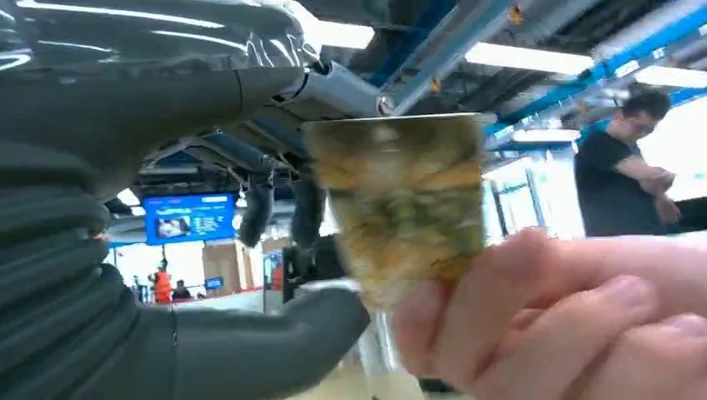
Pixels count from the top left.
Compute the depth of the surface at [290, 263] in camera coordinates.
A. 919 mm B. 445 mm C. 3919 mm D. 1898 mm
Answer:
A.
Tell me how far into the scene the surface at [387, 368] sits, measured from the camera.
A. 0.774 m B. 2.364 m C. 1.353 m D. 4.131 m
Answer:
A.
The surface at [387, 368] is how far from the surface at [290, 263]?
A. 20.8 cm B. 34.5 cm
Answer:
B.
